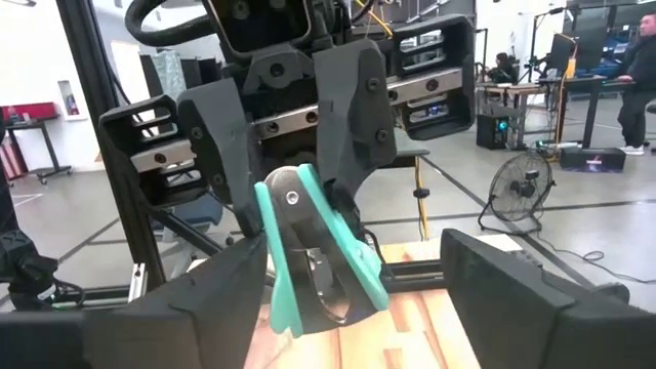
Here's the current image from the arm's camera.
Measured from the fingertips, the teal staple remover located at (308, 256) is 1.7 cm away.
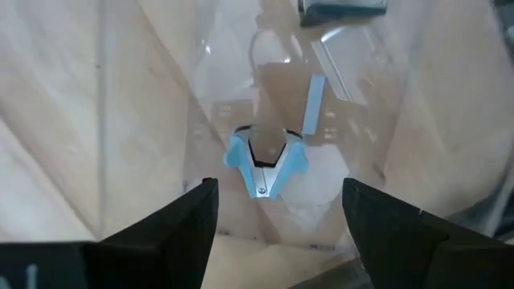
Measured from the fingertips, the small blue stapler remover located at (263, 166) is 6.7 cm away.
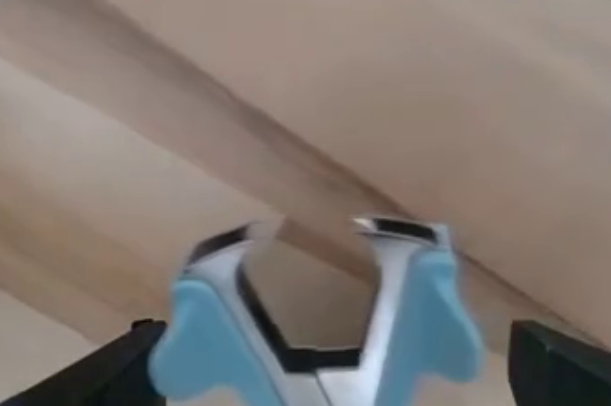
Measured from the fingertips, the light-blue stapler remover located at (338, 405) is 1.1 cm away.
